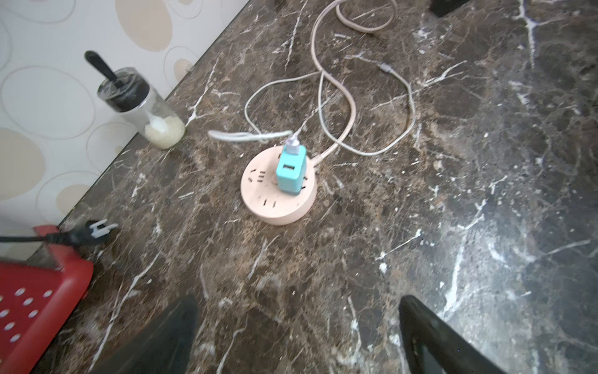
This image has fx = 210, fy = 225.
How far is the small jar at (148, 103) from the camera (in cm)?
31.0
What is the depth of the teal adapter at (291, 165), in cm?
24.1
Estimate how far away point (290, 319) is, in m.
0.23
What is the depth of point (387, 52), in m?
0.38
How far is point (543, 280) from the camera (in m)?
0.20
